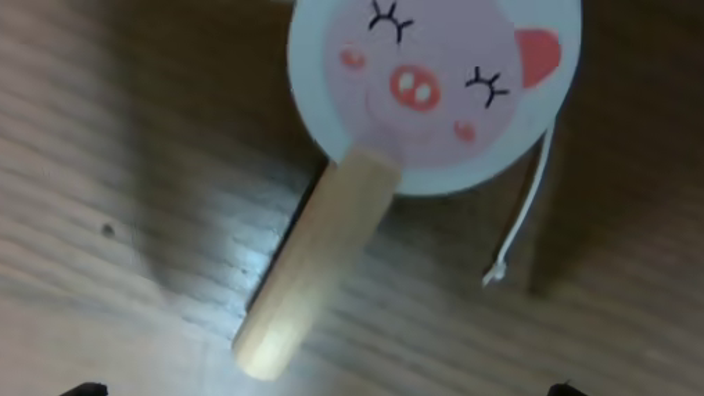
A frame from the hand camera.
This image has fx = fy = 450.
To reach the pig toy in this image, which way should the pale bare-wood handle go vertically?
up
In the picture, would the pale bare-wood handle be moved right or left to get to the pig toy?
right
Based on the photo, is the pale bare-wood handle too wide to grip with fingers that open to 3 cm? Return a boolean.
false
